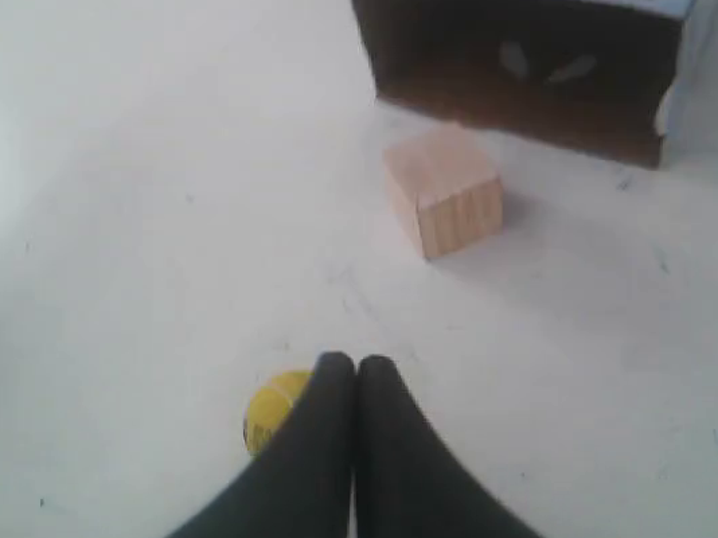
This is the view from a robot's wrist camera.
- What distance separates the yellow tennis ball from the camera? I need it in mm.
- 356 mm
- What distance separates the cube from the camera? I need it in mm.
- 422 mm
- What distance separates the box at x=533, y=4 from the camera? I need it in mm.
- 422 mm
